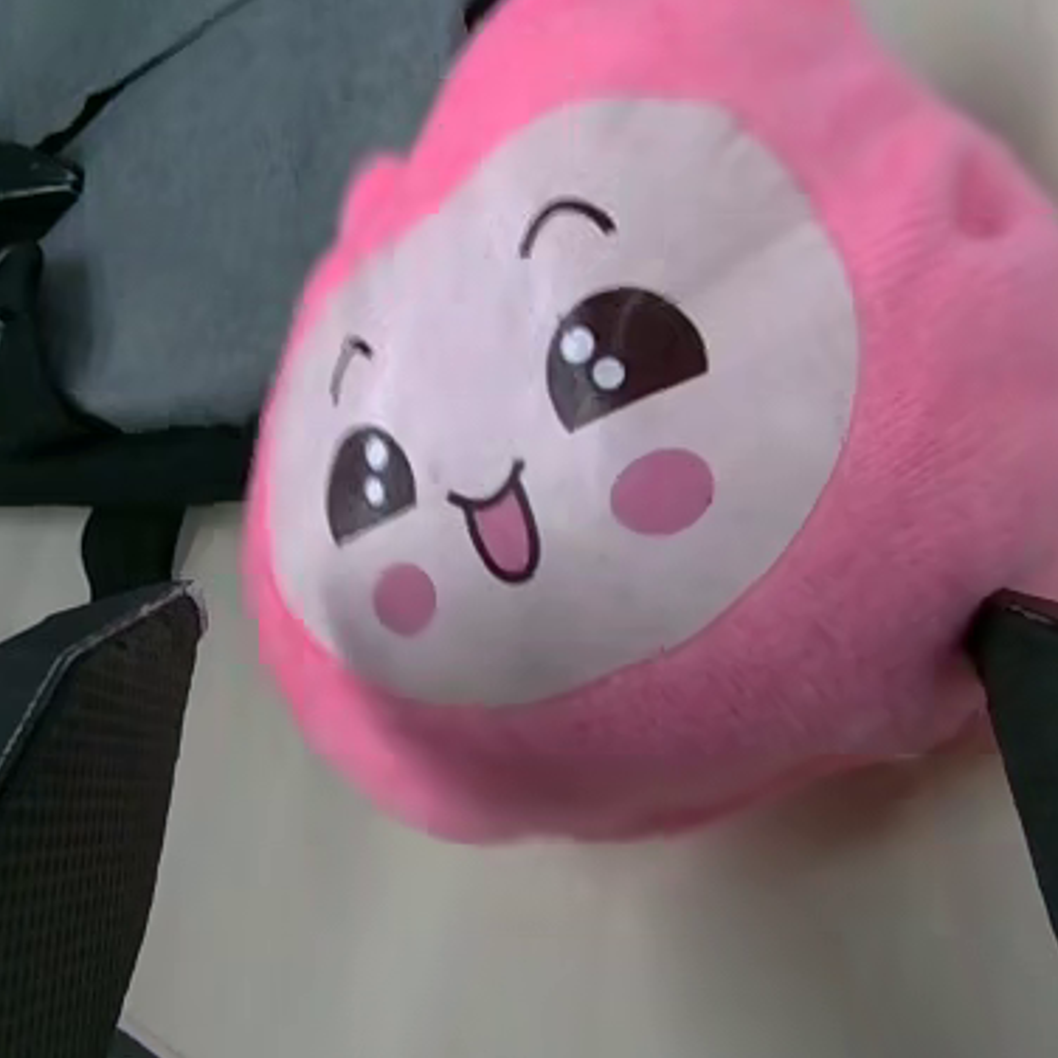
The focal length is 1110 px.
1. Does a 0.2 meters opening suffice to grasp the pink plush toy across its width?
Yep.
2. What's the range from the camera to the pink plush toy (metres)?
0.093 meters.
